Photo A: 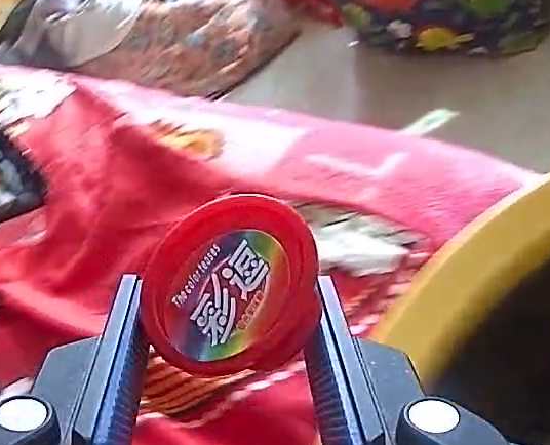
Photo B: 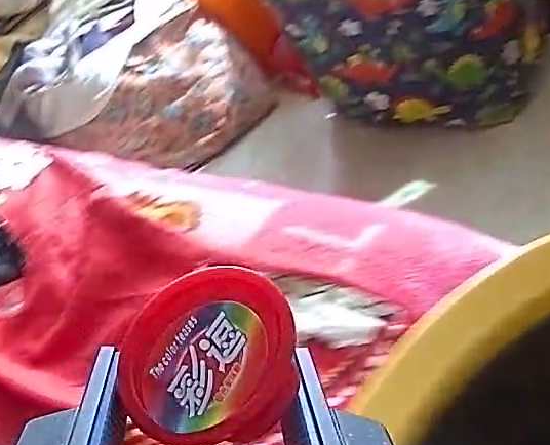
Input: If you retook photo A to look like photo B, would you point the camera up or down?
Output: Up.
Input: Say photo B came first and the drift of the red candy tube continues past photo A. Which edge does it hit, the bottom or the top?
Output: The top.
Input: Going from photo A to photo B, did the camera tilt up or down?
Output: Up.
